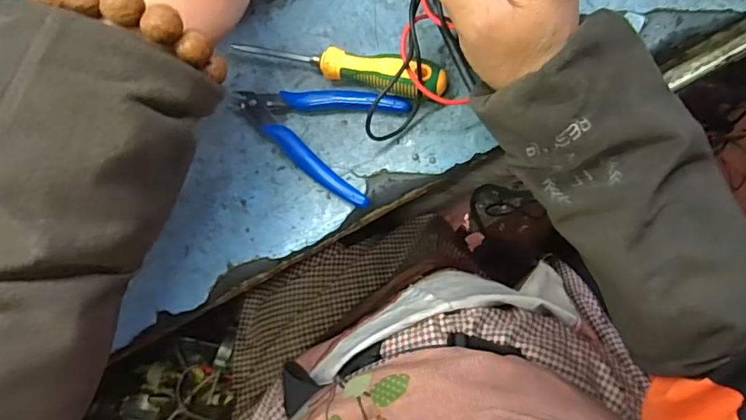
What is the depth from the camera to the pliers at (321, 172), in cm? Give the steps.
Opposite edges: (238, 106), (412, 106)
True size across the view ≈ 12.3 cm
Apparent size = 412 − 238 = 174 px
Focal length ≈ 530 px
Distance from the camera = focal length × true size ÷ apparent size = 530 × 12.3 ÷ 174 = 37.5 cm
